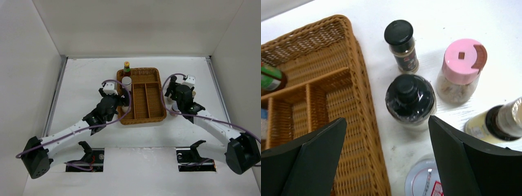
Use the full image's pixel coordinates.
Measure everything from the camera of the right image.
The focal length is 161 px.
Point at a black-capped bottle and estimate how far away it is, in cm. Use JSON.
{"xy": [409, 100], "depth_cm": 16.8}
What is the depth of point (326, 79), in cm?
29.0
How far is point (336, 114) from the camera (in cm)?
31.8
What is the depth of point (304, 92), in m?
0.312
